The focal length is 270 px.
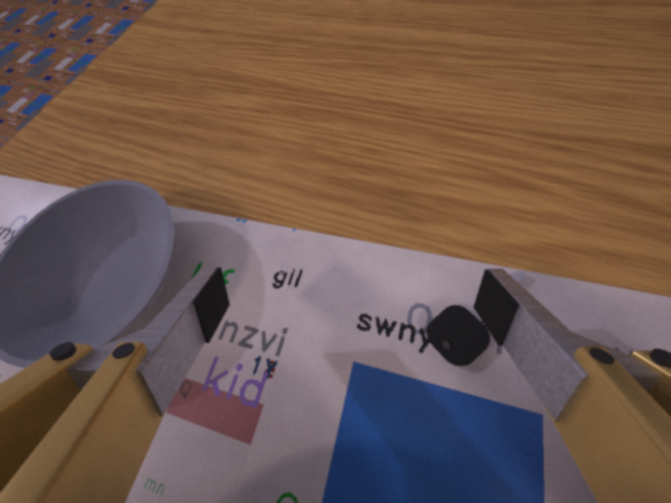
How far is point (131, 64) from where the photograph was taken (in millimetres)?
253

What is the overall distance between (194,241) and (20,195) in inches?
5.96

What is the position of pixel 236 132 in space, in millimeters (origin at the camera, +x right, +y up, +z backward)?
(-72, 86, -198)

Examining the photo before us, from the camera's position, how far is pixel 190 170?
18.8 cm

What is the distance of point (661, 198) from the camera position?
0.139 metres

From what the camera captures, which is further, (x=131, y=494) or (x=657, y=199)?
(x=657, y=199)

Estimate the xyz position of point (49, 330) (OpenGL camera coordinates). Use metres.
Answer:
(-0.144, -0.040, -0.137)

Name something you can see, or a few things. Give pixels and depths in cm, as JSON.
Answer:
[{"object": "bowl", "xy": [84, 269], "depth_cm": 15.9}, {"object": "key", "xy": [460, 333], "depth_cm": 12.0}]

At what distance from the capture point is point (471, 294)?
0.130 m

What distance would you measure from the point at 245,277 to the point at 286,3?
278mm

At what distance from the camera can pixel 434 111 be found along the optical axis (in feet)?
0.599

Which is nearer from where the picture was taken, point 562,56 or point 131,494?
point 131,494

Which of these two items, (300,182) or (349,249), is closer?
(349,249)

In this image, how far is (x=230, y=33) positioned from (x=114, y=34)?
2246 millimetres

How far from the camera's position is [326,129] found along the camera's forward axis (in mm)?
188

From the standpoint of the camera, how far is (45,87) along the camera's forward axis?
1553 millimetres

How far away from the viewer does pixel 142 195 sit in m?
0.154

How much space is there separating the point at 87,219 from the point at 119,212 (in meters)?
0.019
